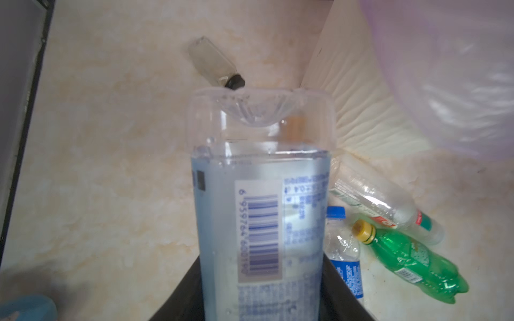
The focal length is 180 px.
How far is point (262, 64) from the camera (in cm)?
36.2
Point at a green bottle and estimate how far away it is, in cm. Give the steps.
Pixel: (405, 256)
Edges: (399, 275), (420, 243)
Apparent size = √((420 − 399)² + (275 − 243)²) = 38 px
Real size ≈ 5.4 cm
Depth = focal length × real size ÷ apparent size = 180 × 5.4 ÷ 38 = 25.6 cm
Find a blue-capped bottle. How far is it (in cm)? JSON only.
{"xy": [341, 249], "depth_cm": 25.4}
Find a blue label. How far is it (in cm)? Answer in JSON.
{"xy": [348, 269], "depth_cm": 24.2}
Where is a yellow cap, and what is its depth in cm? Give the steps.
Pixel: (363, 230)
Edges: (359, 240), (368, 222)
Apparent size = √((368 − 359)² + (240 − 222)²) = 20 px
Real size ≈ 2.9 cm
Depth = focal length × real size ÷ apparent size = 180 × 2.9 ÷ 20 = 26.1 cm
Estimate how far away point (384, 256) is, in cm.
26.7
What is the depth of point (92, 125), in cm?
30.3
